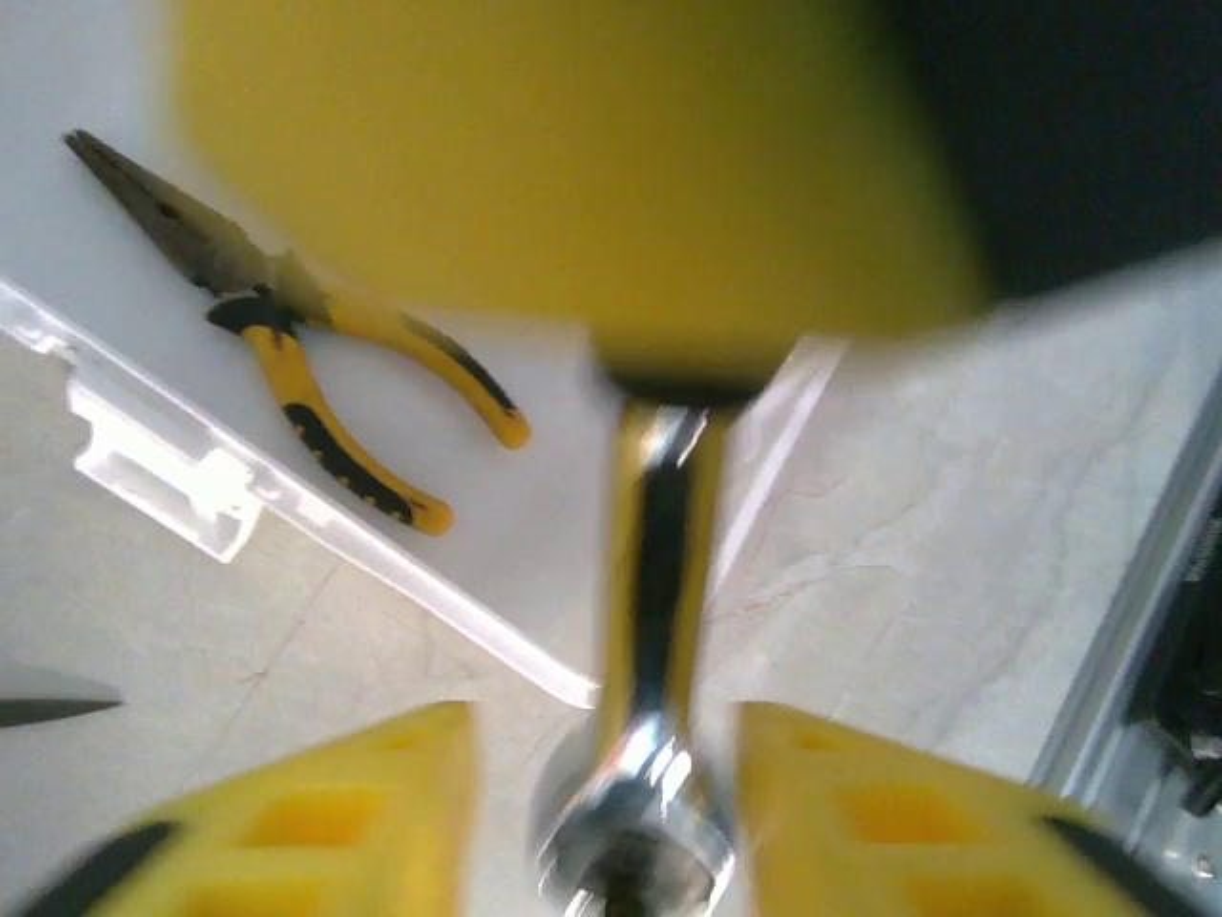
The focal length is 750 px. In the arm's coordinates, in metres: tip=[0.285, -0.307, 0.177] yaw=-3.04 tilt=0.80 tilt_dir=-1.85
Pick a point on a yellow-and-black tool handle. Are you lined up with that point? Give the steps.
Yellow-and-black tool handle: at (252, 316)
Spot straight below the gripper: (425, 705)
Error right in the picture ≈ -0.061 m
Error up in the picture ≈ 0.115 m
Picture right, in the arm's axes = (cos(yaw), sin(yaw)) = (cos(-3.04), sin(-3.04)) = (-0.995, -0.101)
Picture up, in the arm's axes = (-sin(yaw), cos(yaw)) = (0.101, -0.995)
Move = error right · picture right + error up · picture up = -0.061 · (-0.995, -0.101) + 0.115 · (0.101, -0.995) = (0.072, -0.108) m
Goal = tip + move = (0.285, -0.307) + (0.072, -0.108) = (0.357, -0.415) m
Length of the move = √(0.072² + (-0.108)²) = 0.130 m
Lined up (within 0.02 m)? 0.130 ≥ 0.02, so no
